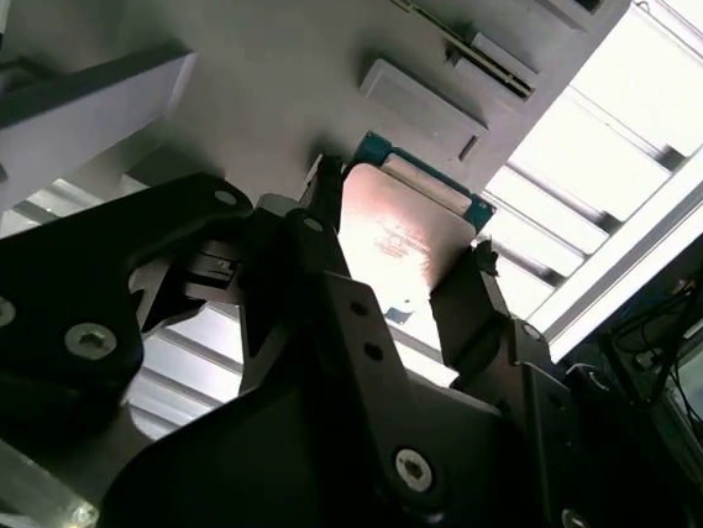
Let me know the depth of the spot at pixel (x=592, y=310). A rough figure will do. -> 27 centimeters
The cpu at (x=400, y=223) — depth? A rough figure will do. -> 14 centimeters
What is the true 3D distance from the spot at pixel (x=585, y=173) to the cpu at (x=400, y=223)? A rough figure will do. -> 14 centimeters
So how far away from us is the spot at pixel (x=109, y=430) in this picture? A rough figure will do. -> 6 centimeters
